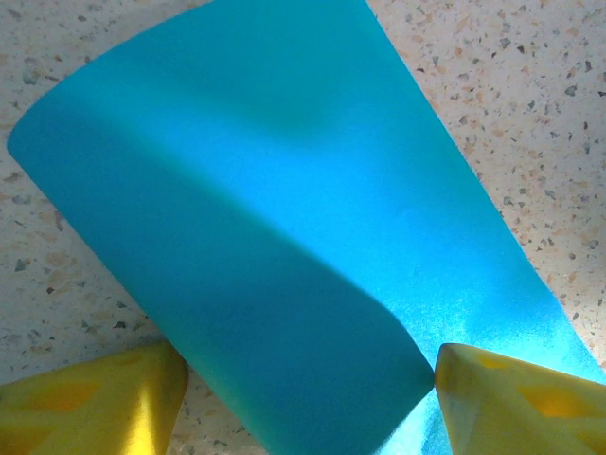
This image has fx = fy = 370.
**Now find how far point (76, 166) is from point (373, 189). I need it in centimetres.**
Approximately 7.0 centimetres.

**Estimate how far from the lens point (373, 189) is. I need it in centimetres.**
Approximately 9.6 centimetres.

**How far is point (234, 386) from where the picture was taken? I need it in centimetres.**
Approximately 8.4 centimetres.

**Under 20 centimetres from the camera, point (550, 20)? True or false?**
True.

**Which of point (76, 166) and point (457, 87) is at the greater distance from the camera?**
Point (457, 87).

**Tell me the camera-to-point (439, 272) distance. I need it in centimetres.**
Approximately 10.1 centimetres.

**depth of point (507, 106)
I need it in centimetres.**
Approximately 10.9 centimetres.

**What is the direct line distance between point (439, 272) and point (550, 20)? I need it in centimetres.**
Approximately 8.5 centimetres.

